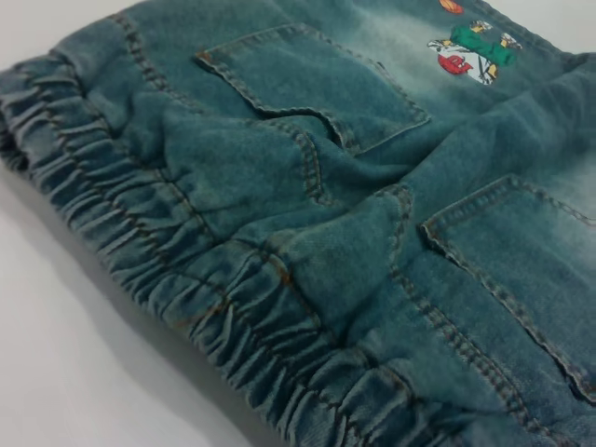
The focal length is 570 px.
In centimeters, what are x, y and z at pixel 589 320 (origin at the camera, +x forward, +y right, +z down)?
(29.6, 15.3, 4.9)

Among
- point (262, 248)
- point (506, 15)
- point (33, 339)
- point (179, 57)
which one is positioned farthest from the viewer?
point (506, 15)

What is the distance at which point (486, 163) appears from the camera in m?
0.347

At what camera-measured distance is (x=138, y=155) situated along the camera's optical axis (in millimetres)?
260

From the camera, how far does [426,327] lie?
0.251 m

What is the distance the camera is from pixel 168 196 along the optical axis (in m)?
0.247

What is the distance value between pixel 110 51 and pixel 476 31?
0.351 metres

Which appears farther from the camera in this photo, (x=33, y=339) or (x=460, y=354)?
(x=460, y=354)

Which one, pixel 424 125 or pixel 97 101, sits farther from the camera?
pixel 424 125

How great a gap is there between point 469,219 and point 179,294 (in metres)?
0.174

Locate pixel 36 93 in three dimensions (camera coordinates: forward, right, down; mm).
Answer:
(252, -112, -58)

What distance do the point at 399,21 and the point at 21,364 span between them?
1.281ft

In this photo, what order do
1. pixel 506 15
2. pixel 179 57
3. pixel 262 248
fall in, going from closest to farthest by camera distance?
pixel 262 248
pixel 179 57
pixel 506 15

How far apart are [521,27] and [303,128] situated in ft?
1.236

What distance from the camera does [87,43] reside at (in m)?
0.289

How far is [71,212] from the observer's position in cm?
23.0

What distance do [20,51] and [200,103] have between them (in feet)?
0.306

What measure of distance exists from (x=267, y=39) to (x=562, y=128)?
217 mm

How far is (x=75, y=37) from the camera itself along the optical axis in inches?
11.38

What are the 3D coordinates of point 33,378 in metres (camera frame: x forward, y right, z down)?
(0.193, -0.087, 0.051)

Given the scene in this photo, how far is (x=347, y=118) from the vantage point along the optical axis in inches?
12.63

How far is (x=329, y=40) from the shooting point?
402 millimetres

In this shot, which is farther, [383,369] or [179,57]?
[179,57]
